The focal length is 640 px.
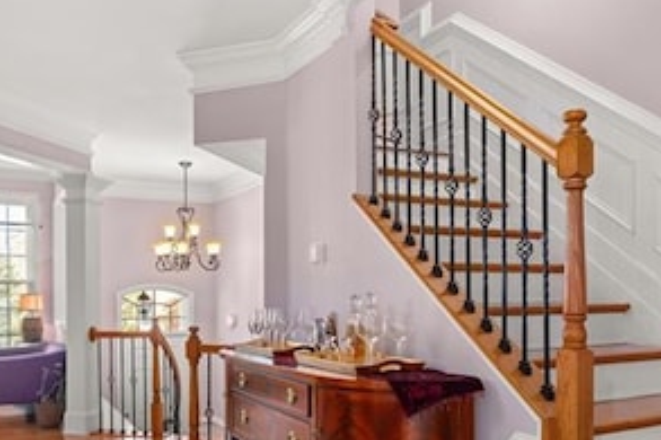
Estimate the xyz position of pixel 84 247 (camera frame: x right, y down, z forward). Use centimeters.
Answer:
(-241, 29, 617)

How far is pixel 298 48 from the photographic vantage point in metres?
3.87

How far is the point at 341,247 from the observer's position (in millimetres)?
3330

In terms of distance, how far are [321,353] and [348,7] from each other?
5.75 feet

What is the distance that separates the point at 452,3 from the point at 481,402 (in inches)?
123

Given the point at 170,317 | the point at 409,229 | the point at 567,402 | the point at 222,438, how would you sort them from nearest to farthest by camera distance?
the point at 567,402, the point at 409,229, the point at 222,438, the point at 170,317

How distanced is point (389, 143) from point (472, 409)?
1.69 metres

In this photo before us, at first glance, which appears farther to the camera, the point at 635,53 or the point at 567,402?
the point at 635,53

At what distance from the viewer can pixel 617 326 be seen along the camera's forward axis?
306 cm

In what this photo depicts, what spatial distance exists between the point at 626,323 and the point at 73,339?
15.9 feet

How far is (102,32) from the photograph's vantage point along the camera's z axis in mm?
3828

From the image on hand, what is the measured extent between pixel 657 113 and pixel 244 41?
2.29 metres

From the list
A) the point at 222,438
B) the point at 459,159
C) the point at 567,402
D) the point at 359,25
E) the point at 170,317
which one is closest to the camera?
the point at 567,402

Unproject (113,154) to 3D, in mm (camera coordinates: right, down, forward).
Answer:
(-2374, -675, 7038)

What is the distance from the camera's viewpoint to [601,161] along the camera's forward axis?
10.9ft

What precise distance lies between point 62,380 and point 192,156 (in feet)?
9.30

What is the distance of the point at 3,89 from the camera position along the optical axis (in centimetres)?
479

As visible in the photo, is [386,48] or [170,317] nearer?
[386,48]

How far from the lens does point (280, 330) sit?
3.34 m

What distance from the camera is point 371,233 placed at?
309 cm

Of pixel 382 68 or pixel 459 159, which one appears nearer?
pixel 382 68

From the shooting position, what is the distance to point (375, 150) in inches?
129

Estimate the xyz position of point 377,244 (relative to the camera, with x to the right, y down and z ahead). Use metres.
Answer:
(0.22, 0.13, 3.04)
